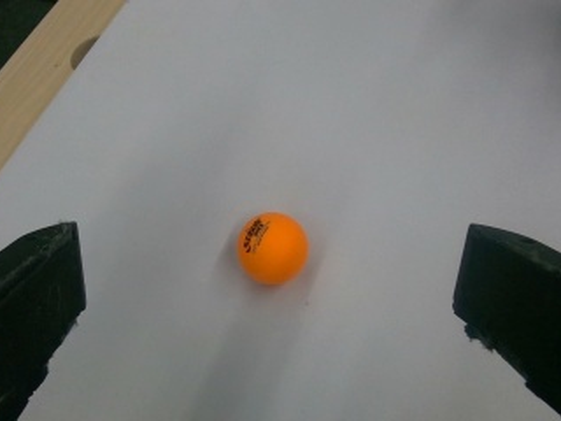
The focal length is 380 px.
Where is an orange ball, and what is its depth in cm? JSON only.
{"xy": [272, 239], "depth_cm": 20.5}
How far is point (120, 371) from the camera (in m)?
0.227
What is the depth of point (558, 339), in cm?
6.5
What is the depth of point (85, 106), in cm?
32.0
